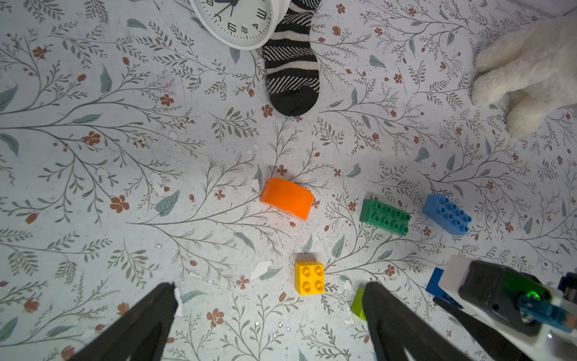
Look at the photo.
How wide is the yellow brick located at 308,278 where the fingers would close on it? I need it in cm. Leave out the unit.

3.6

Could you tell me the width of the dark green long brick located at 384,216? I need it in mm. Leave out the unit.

34

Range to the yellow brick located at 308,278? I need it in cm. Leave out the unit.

24.5

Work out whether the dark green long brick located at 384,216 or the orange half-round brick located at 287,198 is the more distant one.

dark green long brick

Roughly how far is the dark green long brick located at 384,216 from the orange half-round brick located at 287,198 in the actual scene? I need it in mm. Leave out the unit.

151

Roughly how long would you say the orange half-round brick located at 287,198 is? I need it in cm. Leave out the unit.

6.1

